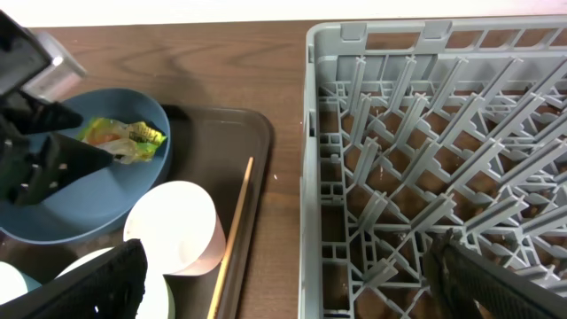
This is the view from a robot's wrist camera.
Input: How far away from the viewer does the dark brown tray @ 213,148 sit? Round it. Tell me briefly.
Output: Close to 0.37 m.
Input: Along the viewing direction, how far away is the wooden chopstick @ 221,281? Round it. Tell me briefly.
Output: I'd estimate 0.28 m.
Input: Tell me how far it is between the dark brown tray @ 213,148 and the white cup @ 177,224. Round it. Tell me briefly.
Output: About 0.15 m.
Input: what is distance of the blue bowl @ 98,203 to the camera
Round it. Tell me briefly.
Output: Close to 0.34 m.
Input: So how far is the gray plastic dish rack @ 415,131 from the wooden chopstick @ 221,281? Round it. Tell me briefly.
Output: approx 0.28 m
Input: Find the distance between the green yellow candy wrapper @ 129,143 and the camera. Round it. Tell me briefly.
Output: I'd estimate 0.35 m.
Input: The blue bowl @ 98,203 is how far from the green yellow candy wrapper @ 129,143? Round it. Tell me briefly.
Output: The distance is about 0.08 m.
